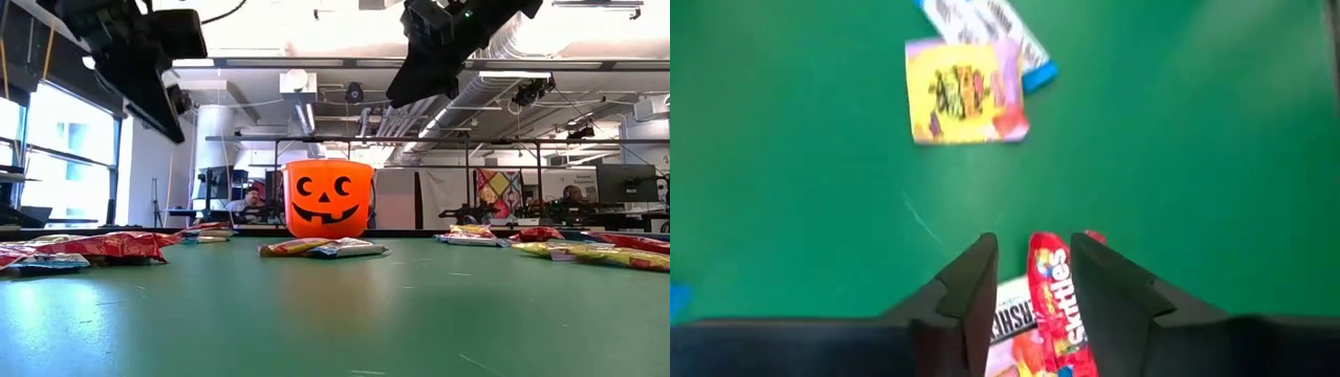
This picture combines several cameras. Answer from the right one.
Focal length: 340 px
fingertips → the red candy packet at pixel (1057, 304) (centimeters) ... 11.4
